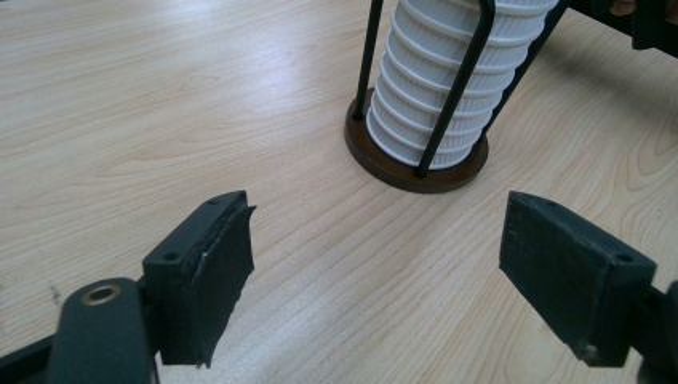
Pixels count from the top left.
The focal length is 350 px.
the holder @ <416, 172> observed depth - 225 mm
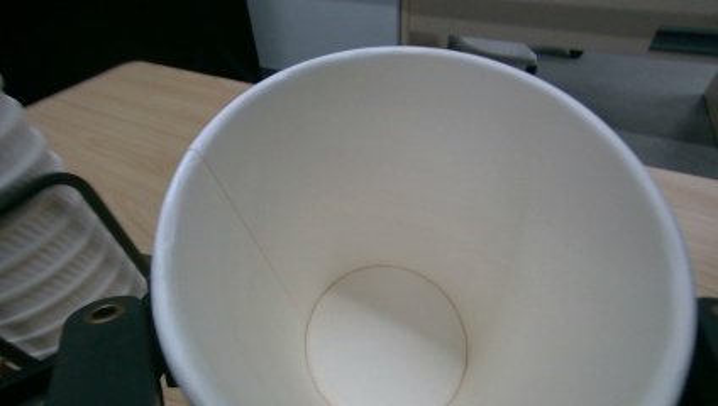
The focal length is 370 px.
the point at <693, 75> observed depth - 1680 mm
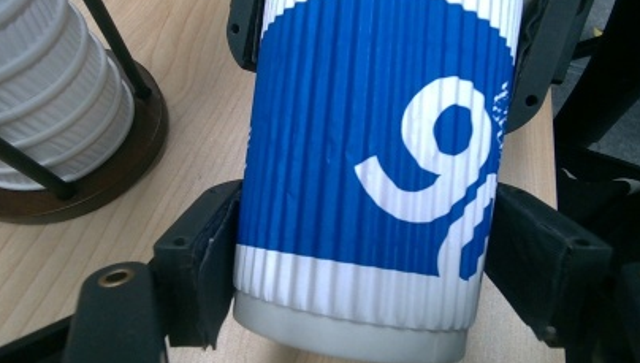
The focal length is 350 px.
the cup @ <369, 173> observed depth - 60 mm
